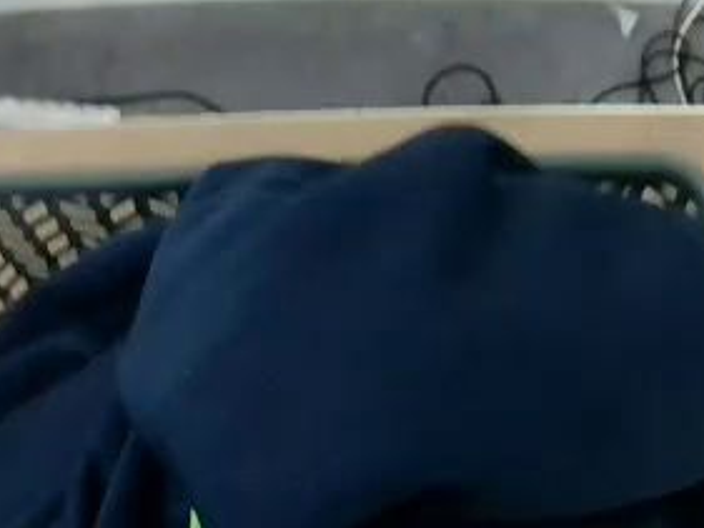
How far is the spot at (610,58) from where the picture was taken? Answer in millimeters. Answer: 1548 mm.
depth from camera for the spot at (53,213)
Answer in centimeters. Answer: 33 cm.
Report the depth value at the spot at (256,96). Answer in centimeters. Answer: 159 cm.
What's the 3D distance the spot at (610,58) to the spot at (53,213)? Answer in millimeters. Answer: 1393 mm.
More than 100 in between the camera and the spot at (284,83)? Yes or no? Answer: No.
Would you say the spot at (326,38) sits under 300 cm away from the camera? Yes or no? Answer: Yes.
